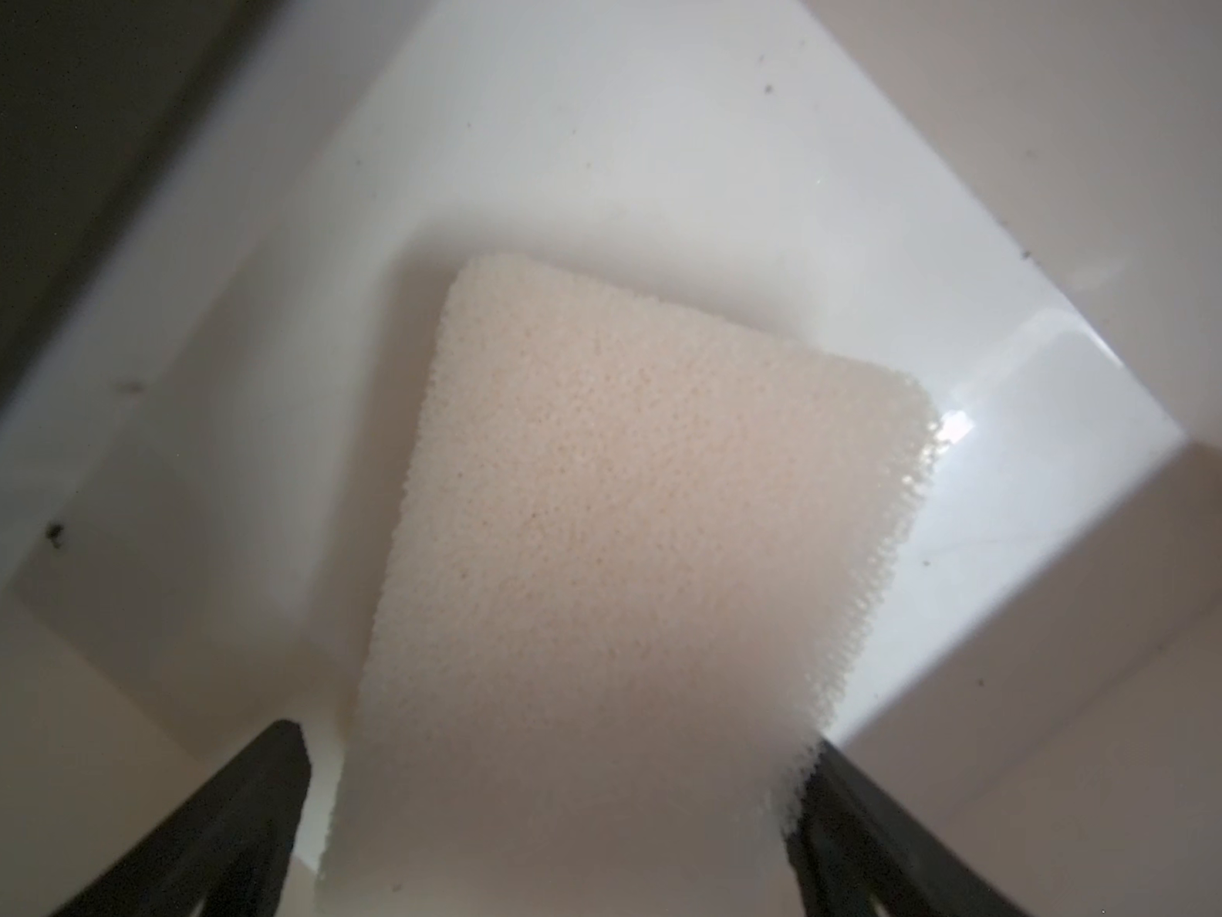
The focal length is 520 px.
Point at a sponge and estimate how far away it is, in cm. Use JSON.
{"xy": [662, 493], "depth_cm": 7.3}
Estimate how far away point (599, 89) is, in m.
0.092
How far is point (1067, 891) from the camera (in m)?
0.085
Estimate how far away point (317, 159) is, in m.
0.099
